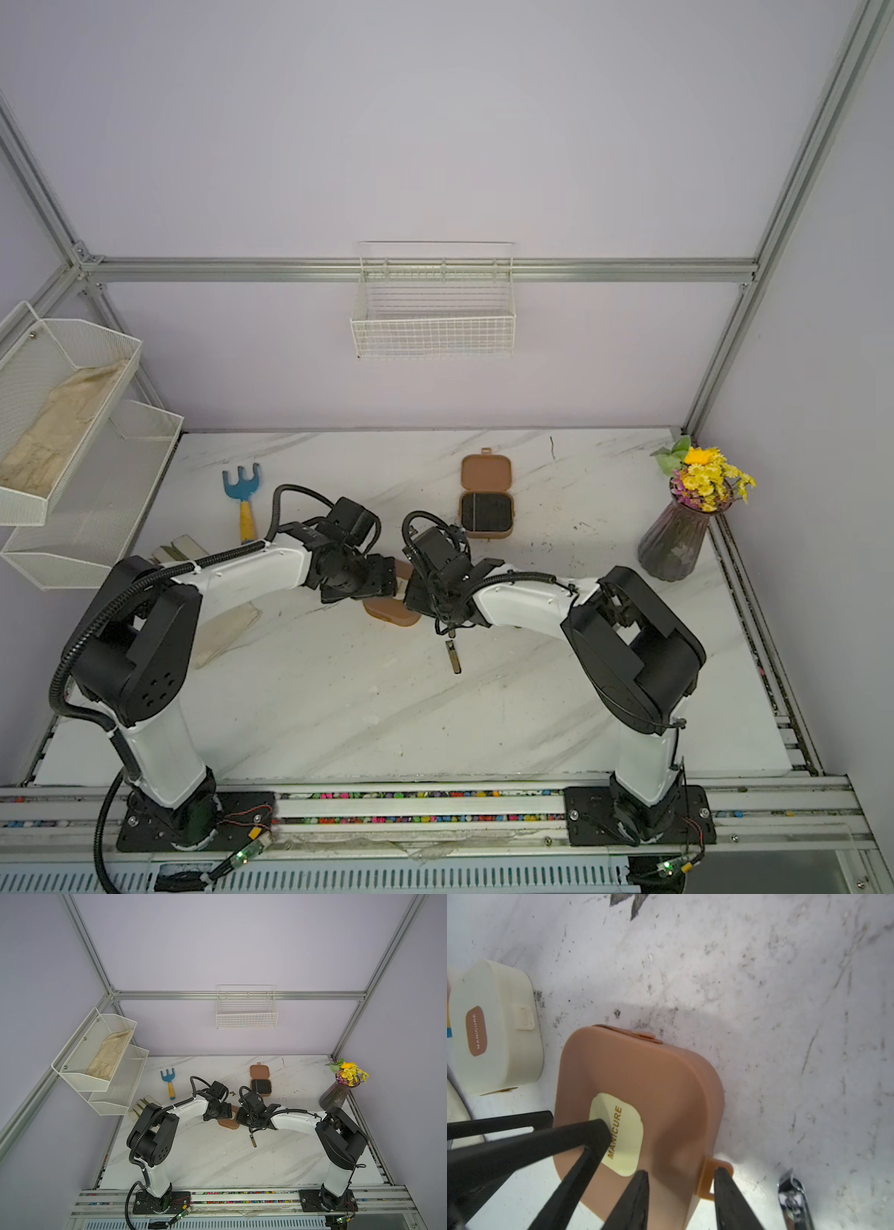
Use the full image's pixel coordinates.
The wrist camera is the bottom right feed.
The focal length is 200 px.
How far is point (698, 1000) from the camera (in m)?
0.12
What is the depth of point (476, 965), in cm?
17.6
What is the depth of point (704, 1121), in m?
0.09
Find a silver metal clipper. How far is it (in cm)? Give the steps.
Pixel: (794, 1200)
Opposite edges: (782, 1215), (808, 1208)
Apparent size = sqrt((808 - 782)^2 + (1215 - 1208)^2) = 27 px
Actual size ≈ 1.2 cm
Depth = focal length * actual size / apparent size = 200 * 1.2 / 27 = 8.9 cm
